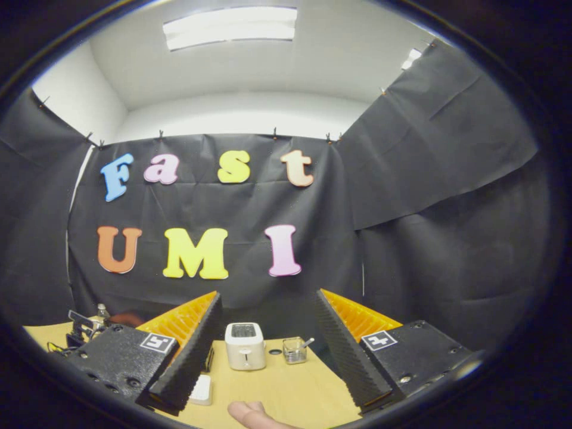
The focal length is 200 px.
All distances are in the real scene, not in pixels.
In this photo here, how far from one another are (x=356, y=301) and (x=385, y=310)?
0.214 meters

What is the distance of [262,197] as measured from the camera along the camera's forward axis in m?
1.110

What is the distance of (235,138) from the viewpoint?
4.056ft

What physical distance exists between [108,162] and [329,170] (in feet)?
5.468

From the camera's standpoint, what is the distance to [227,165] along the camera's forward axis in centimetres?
115.1

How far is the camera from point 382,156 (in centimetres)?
87.1

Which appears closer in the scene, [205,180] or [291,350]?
[291,350]

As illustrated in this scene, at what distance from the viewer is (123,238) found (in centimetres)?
80.9

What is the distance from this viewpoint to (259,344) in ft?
1.556

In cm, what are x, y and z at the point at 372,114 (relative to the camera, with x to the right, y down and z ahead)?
(54.5, -67.0, 90.5)

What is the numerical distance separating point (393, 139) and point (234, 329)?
1199 millimetres

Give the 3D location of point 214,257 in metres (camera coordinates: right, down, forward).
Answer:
(-0.380, 0.263, 0.951)

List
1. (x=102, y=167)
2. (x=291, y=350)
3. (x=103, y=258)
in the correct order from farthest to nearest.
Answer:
(x=102, y=167), (x=103, y=258), (x=291, y=350)

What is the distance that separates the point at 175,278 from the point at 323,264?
822 mm

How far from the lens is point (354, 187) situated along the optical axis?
1120mm

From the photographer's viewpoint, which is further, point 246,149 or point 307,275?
point 246,149

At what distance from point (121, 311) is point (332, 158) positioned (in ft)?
5.876

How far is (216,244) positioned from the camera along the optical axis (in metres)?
0.980

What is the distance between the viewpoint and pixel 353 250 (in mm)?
1032

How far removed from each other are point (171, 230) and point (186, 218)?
0.117m

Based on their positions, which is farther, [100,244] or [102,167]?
[102,167]

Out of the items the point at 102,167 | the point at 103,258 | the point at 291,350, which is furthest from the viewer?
the point at 102,167

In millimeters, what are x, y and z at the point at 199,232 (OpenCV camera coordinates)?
(-481, 112, 984)
